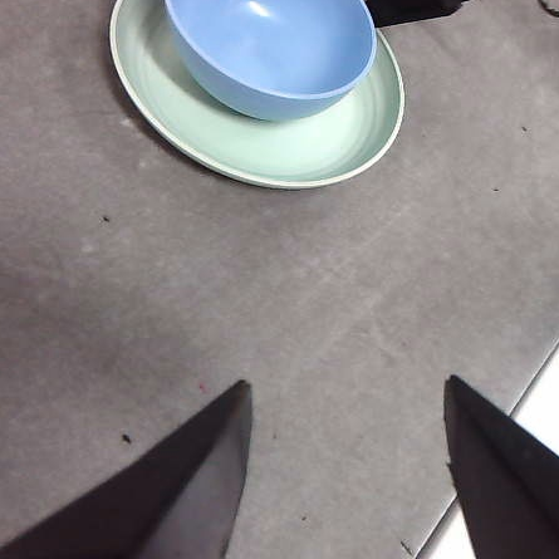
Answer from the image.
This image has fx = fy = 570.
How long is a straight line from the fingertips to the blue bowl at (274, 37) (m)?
0.363
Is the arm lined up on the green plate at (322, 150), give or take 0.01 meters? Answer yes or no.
no
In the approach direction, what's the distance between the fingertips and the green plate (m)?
0.299
